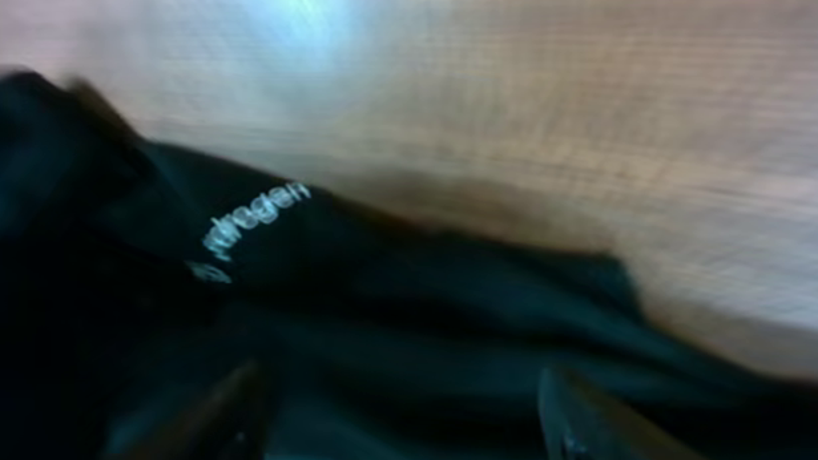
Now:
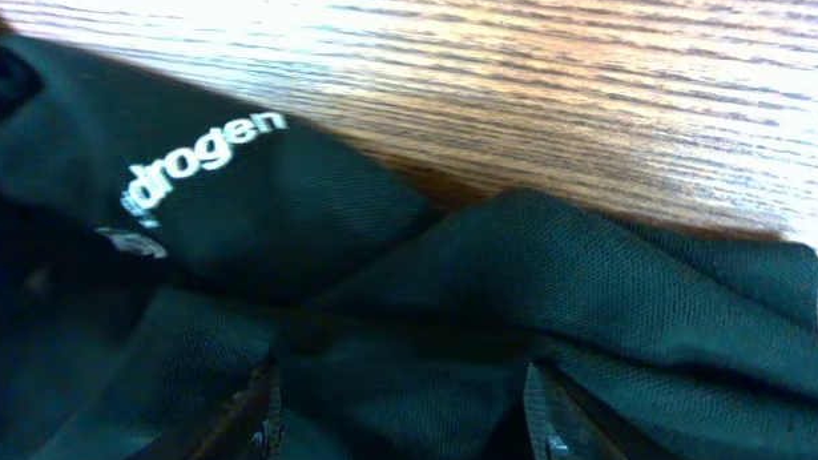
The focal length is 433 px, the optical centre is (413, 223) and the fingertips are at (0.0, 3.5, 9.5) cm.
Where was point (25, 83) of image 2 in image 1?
[144, 168]
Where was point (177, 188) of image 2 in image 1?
[244, 235]
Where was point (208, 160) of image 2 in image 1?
[264, 217]
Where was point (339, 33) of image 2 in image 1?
[341, 136]
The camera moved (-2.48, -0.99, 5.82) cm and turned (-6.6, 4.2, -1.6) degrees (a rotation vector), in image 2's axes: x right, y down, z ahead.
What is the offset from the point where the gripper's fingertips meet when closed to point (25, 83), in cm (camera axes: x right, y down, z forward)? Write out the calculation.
Same point in image 1: (144, 168)
Lens distortion: small
With the camera's turn undone = (144, 168) rotated by (6.6, -4.2, 1.6) degrees = (93, 103)
Shift in x = 93 − 25 = 68 px
Pixels from centre = 93 − 413 = -320 px
Depth = (focal length × move right − pixels from centre × move ahead) / shift = (433 × (-2.48) − (-320) × 5.82) / 68 = (-1073.84 − (-1862.4)) / 68 = 788.56 / 68 = 11.6 cm
Right of the camera = (x − centre x) × depth / focal length = (25 − 413) × 11.6 / 433 = -10.4 cm
Down from the camera = (y − centre y) × depth / focal length = (83 − 223) × 11.6 / 433 = -3.8 cm
Offset = (right, down, depth) − fingertips = (-10.4, -3.8, 11.6) − (0.0, 3.5, 9.5) = (-10.4, -7.3, 2.1) cm
Is that point where the fingertips would close? no
